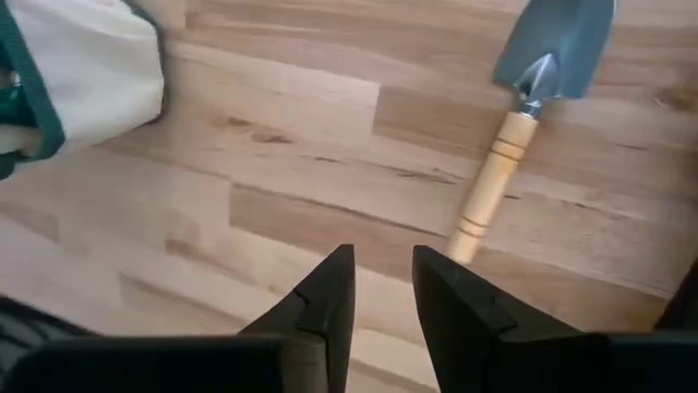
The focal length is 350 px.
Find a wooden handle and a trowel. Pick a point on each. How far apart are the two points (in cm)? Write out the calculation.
Wooden handle: at (517, 130), depth ≈ 19.4 cm
Trowel: at (549, 60), depth ≈ 18.5 cm
Gap across the image ≈ 3.8 cm
Depth gap = 19.4 − 18.5 = 0.9 cm
Straight-line distance = √(gap across the image² + depth gap²) = √(3.8² + 0.9²) = 3.9 cm
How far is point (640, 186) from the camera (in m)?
0.196
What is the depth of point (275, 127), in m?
0.248
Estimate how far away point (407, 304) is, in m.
0.264
